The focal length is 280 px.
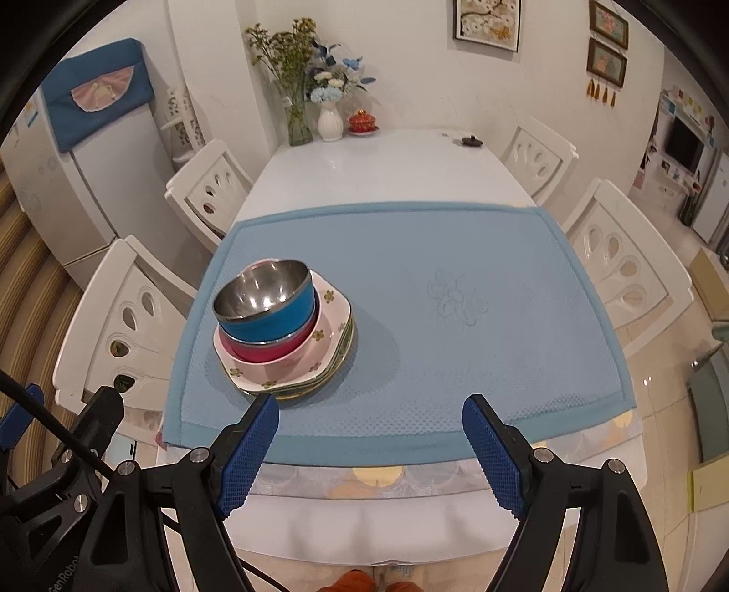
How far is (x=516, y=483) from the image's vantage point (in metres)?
0.06

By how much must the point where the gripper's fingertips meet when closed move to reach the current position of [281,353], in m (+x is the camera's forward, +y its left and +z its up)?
(0.143, 0.088, 0.004)

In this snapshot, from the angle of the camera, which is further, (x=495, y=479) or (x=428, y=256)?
(x=428, y=256)

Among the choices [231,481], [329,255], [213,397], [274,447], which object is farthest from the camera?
[329,255]

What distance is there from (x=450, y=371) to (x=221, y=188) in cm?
74.5

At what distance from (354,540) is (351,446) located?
0.11 meters

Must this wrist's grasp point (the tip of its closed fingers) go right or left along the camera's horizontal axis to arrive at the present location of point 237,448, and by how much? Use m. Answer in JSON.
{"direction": "left", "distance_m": 0.043}

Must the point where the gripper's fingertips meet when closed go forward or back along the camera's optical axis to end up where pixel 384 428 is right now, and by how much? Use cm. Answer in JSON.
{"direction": "forward", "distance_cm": 17.4}

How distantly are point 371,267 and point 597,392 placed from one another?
1.323ft

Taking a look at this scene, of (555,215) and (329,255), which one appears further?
(555,215)

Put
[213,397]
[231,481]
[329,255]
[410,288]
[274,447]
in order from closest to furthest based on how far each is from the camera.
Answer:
1. [231,481]
2. [274,447]
3. [213,397]
4. [410,288]
5. [329,255]

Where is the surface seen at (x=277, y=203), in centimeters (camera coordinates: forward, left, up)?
(60.4, 21.4, 28.2)

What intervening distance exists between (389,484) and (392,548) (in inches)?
3.10

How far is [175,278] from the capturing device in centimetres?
48.7

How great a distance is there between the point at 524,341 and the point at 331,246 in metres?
0.35

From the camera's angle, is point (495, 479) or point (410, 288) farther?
point (410, 288)

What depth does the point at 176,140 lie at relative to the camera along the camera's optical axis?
0.78m

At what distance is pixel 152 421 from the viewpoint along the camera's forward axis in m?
0.37

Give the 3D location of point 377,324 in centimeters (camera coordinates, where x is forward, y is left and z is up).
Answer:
(38.4, -1.4, -0.4)

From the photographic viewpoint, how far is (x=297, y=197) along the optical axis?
2.003 feet

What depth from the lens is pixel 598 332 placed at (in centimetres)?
34.2

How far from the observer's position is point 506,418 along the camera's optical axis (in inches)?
11.55

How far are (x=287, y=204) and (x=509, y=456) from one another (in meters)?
0.65

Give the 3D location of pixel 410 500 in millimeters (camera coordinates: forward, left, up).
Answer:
(260, -47, -197)

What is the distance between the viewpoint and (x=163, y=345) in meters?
0.43

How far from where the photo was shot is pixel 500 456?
0.255 ft

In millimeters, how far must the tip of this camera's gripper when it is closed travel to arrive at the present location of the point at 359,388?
209
